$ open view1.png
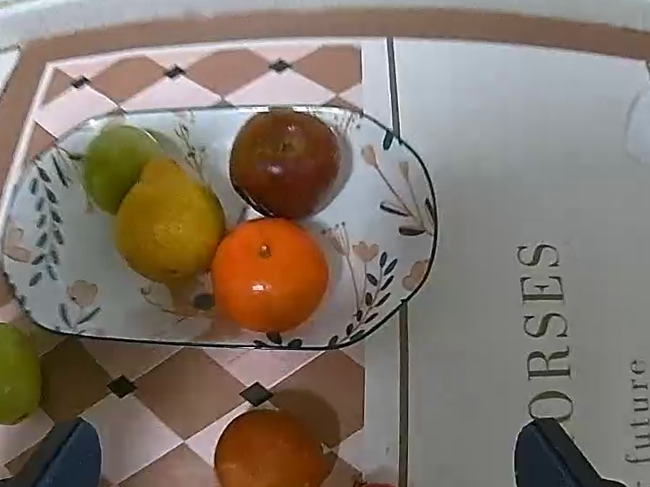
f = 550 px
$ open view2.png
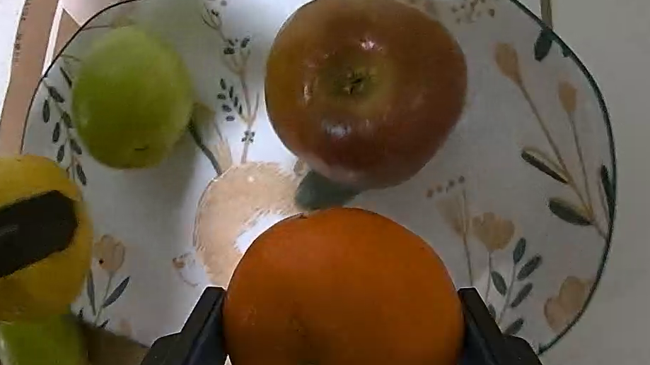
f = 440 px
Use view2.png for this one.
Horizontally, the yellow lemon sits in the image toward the left.
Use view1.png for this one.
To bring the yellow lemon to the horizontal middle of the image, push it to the right.
